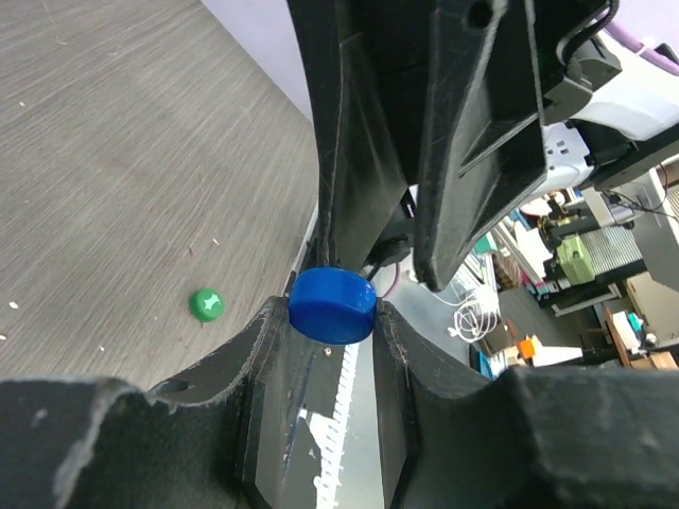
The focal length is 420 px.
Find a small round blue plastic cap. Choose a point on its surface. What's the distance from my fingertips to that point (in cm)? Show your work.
Where the fingertips would meet: at (331, 307), depth ≈ 14.9 cm
Small round blue plastic cap: at (333, 302), depth ≈ 12.9 cm
Ahead = object depth − fingertip depth = 12.9 − 14.9 = -2.0 cm
Right of the fingertips ≈ 0.1 cm
Down from the fingertips ≈ -0.4 cm
Straight-line distance = √(ahead² + right² + down²) = √((-2.0)² + 0.1² + (-0.4)²) = 2.0 cm
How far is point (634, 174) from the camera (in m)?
0.46
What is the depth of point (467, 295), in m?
0.88
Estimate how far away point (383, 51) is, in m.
0.16
